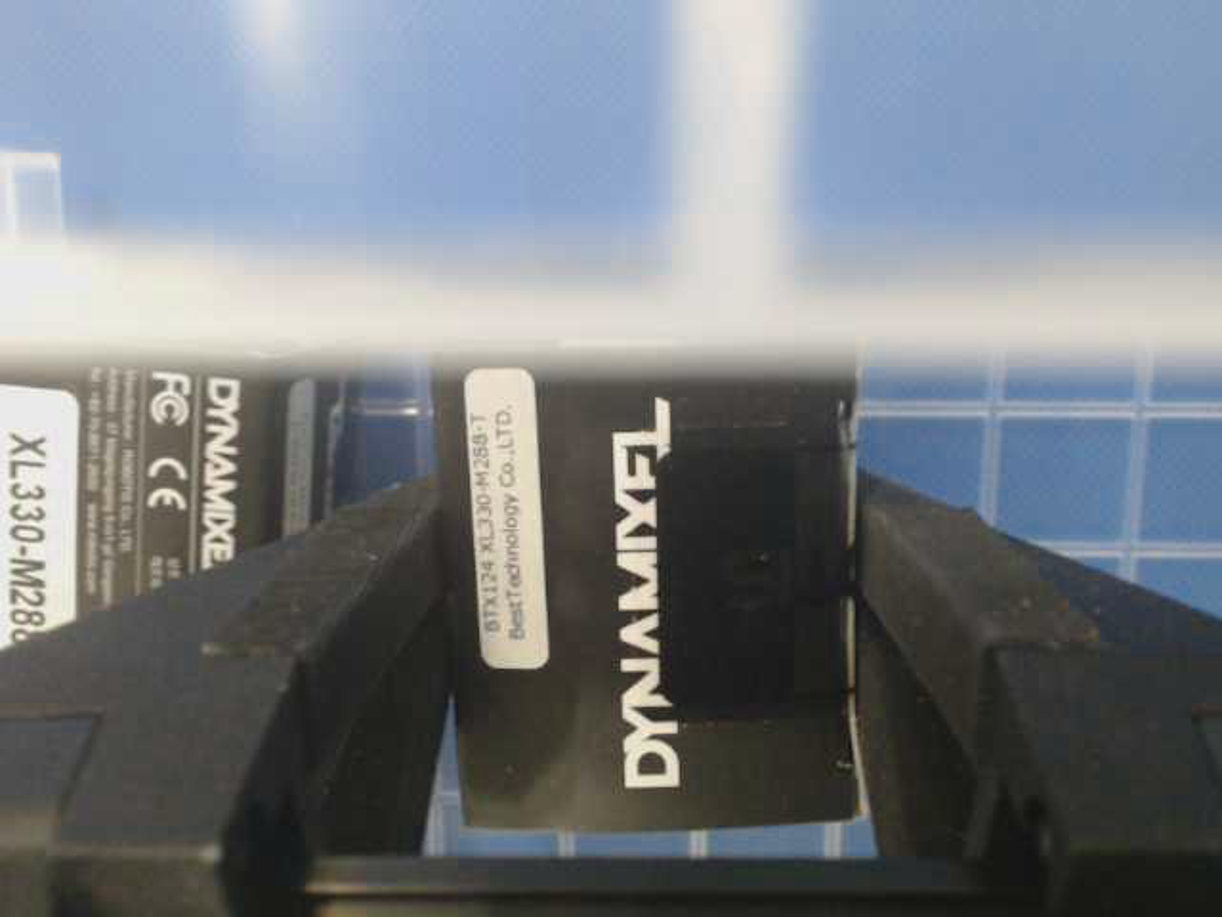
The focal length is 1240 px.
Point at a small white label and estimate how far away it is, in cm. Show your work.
Pixel: (506, 518)
Edge pixels: (498, 370), (515, 667)
Apparent span = sqrt((515 - 498)^2 + (667 - 370)^2) = 297 px
True span ≈ 3.3 cm
Distance from the camera = focal length * true span / apparent span = 1240 * 3.3 / 297 = 13.8 cm
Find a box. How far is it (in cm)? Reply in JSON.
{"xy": [650, 595], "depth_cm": 13.5}
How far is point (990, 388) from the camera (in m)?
0.192
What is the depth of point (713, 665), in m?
0.137
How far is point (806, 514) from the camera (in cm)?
13.3
